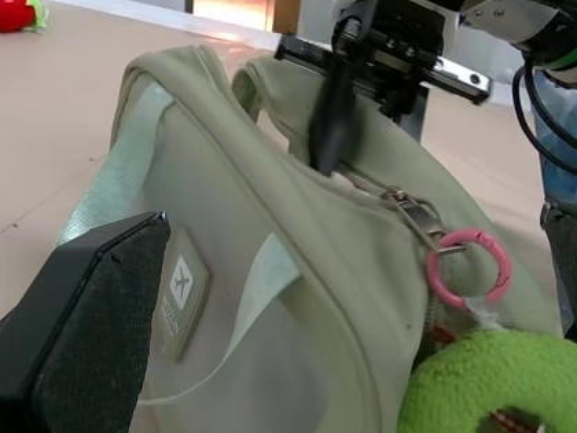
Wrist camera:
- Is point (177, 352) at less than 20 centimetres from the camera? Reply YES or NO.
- NO
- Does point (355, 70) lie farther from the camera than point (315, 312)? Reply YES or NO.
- YES
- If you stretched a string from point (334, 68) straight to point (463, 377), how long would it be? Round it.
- About 16 centimetres
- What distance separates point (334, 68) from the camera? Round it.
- About 27 centimetres
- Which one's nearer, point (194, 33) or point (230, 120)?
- Point (230, 120)
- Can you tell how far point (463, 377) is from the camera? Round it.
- About 17 centimetres
